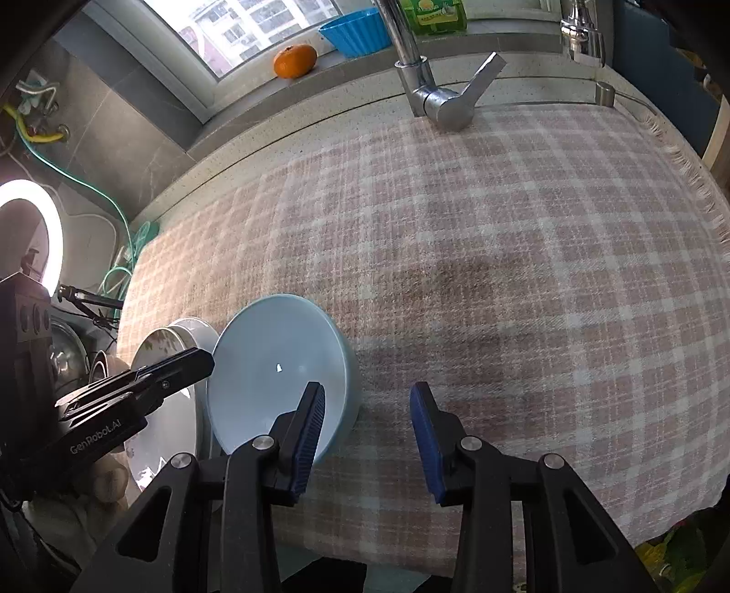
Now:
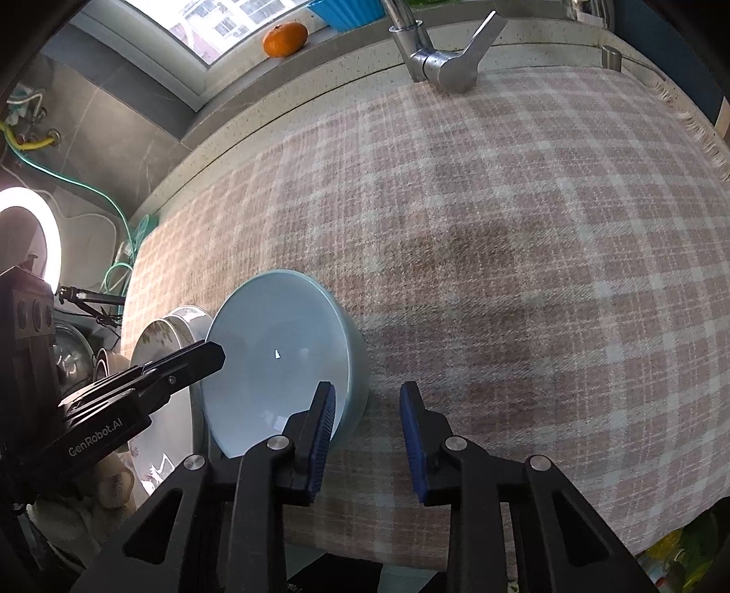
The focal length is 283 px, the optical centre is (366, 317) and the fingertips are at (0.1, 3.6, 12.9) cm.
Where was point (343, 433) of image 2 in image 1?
[336, 441]
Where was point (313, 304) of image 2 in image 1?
[313, 326]
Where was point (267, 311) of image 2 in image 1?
[272, 329]
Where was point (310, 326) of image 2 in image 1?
[309, 346]
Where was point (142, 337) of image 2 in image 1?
[145, 344]
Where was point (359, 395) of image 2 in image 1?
[352, 408]
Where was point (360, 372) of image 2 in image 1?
[353, 387]
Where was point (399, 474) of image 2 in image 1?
[385, 479]
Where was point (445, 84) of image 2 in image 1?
[443, 122]
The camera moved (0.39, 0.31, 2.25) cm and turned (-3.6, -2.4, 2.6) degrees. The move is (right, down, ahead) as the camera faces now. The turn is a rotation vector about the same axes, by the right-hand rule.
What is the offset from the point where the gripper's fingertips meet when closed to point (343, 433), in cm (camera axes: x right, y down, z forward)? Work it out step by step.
Same point in image 1: (336, 441)
Lens distortion: too large to triangulate
Estimated depth ≈ 11.2 cm
Right of the camera ≈ -1.0 cm
Down from the camera ≈ 4.9 cm
Offset = (right, down, depth) - fingertips = (-1.0, 4.9, 11.2) - (0.1, 3.6, 12.9) = (-1.1, 1.3, -1.7) cm
Would closing now pinch that exact spot? yes
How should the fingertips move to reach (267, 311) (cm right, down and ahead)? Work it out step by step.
Same point in image 1: (272, 329)
Lens distortion: small
Without the rotation = (272, 329) rotated by (3.6, 2.4, -2.6) degrees = (285, 315)
Disparity in x = 285 - 267 = 18 px
Pixels from centre = 285 - 366 = -81 px
Depth = (focal length · move right - pixels from centre · move ahead) / disparity = (283 · 0.39 - (-81) · 2.25) / 18 = (110.37 - (-182.25)) / 18 = 292.62 / 18 = 16.3 cm
Right of the camera ≈ -5.9 cm
Down from the camera ≈ -0.3 cm
Offset = (right, down, depth) - fingertips = (-5.9, -0.3, 16.3) - (0.1, 3.6, 12.9) = (-6.0, -3.9, 3.4) cm
Would closing now pinch that exact spot? no
